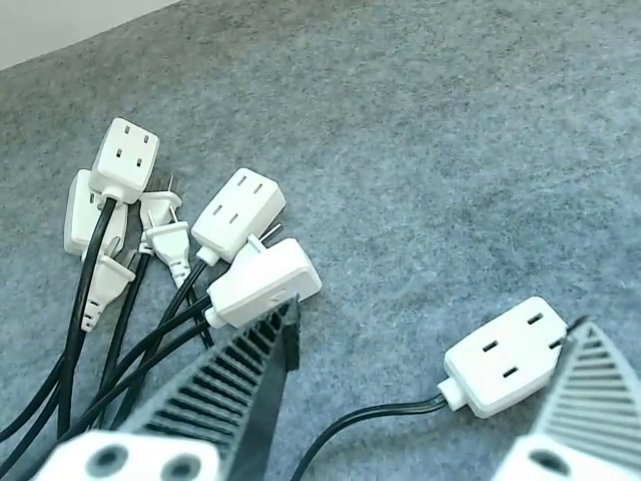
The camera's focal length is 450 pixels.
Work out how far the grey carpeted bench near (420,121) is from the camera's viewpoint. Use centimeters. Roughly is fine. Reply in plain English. The estimated depth of the grey carpeted bench near (420,121) from the camera is 31 cm.
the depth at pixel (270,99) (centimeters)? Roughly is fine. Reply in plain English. The z-distance from the camera to pixel (270,99) is 33 cm.
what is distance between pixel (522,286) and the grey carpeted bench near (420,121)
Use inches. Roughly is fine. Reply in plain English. Straight-line distance, pixel (522,286) to the grey carpeted bench near (420,121): 5 in.
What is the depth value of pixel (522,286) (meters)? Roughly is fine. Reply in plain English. From where the picture was taken, pixel (522,286) is about 0.23 m away.
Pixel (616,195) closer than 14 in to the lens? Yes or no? yes
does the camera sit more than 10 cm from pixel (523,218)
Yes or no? yes
